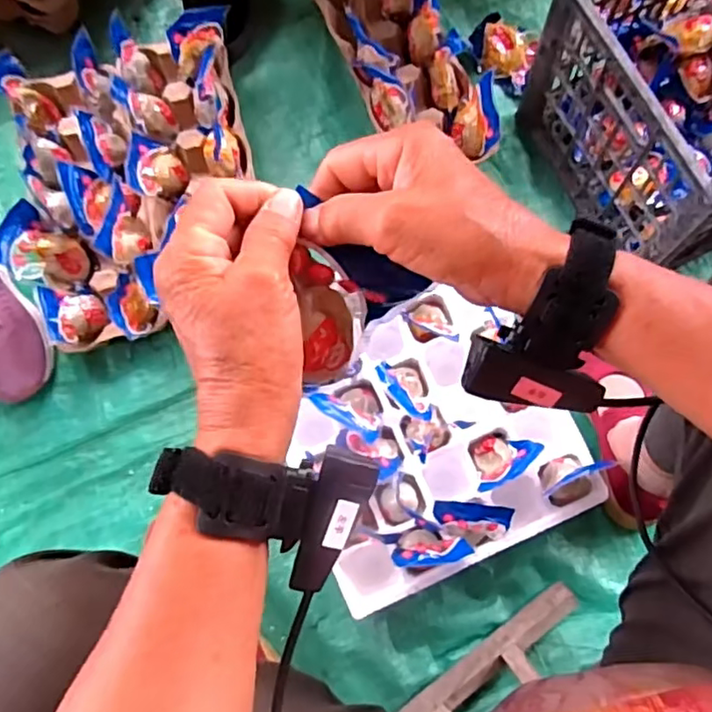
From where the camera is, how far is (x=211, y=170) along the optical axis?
33.63 inches

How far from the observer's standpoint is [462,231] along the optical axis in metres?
0.28

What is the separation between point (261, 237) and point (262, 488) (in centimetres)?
11.7

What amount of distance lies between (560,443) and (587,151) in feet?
1.27

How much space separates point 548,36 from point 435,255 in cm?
60.1

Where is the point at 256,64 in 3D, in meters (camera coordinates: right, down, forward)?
(-0.137, -0.424, 0.954)

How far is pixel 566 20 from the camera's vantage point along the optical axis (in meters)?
0.70

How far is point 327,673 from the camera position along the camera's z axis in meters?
0.71

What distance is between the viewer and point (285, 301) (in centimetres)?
28.6

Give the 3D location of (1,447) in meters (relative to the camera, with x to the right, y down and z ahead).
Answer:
(-0.450, 0.123, 0.834)

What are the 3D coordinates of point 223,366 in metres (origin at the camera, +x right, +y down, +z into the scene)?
(-0.056, 0.006, 0.275)

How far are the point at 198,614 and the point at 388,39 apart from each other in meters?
0.86

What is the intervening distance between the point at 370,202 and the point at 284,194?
5.3cm

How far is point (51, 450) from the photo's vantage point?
81.2cm

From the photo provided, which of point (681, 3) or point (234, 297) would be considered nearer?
point (234, 297)

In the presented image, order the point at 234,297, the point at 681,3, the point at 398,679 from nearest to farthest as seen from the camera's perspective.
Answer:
the point at 234,297 < the point at 398,679 < the point at 681,3

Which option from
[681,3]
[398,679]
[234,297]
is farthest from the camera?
[681,3]

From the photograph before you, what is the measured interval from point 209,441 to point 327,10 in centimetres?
82.2

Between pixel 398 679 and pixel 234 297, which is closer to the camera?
pixel 234 297

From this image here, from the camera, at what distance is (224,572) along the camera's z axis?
264 mm

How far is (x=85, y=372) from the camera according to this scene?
833mm

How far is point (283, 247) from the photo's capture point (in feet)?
0.98
